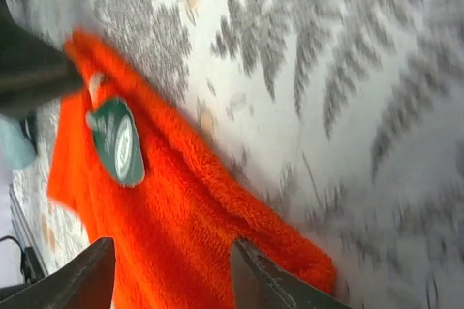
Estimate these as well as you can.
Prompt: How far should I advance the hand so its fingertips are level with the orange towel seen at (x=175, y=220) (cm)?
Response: 2.6

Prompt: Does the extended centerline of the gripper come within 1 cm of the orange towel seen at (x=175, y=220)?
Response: No

